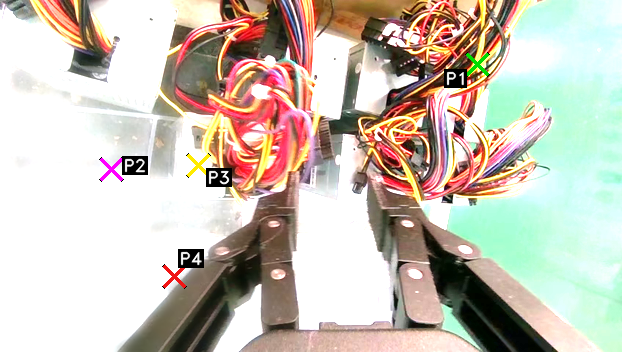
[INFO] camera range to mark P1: 235 mm.
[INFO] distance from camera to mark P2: 326 mm.
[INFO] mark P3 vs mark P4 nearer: Mark P3.
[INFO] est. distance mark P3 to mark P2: 112 mm.
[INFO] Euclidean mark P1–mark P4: 381 mm.
